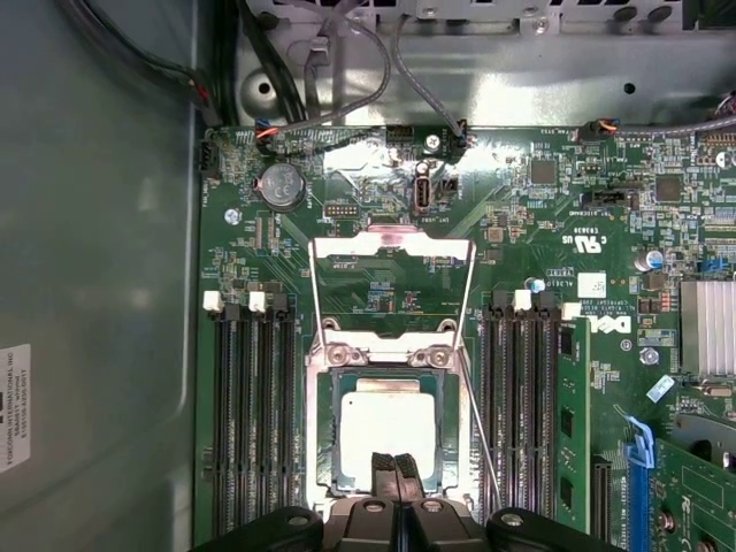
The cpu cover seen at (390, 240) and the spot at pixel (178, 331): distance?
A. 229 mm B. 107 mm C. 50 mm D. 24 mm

B

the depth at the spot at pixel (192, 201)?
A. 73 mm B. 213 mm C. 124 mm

B

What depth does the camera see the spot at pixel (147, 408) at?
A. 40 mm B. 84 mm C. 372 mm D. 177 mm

D

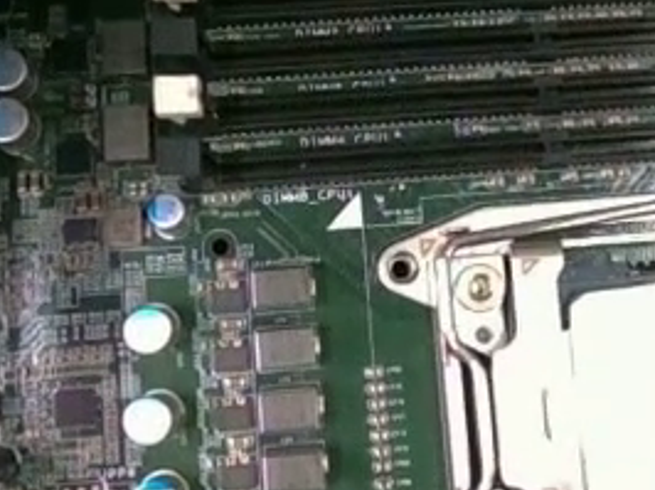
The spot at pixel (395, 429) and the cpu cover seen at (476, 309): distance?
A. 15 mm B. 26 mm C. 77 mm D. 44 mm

B

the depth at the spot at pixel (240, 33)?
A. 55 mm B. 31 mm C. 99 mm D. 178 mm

D

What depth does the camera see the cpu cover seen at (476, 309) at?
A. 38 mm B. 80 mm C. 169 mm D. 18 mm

C

